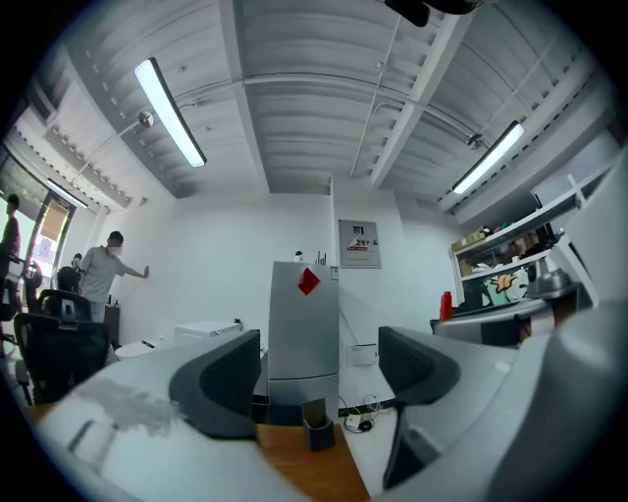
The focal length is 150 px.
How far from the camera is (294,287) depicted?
100.3cm

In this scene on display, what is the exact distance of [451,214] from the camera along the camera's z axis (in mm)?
2171

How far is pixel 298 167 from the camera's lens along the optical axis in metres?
1.747

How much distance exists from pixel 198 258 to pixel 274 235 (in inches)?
39.97

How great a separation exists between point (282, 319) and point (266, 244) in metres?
0.997

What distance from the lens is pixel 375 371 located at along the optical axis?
45.68 inches

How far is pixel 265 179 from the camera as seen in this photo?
5.613 ft

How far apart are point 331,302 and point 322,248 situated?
0.775 metres

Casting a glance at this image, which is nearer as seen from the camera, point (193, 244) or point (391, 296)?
point (391, 296)

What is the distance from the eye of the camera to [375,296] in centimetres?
139.6

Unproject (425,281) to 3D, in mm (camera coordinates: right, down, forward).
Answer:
(1418, 365, 1678)

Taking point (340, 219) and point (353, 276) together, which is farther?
point (340, 219)

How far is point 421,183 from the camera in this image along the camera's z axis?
72.86 inches

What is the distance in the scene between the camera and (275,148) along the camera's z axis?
1471 mm

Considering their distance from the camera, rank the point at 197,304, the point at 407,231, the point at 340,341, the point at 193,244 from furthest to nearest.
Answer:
the point at 407,231 > the point at 193,244 > the point at 197,304 > the point at 340,341

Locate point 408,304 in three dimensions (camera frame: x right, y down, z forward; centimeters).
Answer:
(97.8, 53.9, 139.6)

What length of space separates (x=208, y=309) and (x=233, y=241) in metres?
0.842

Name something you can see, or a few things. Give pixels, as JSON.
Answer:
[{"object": "small dark pen holder", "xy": [319, 428]}]
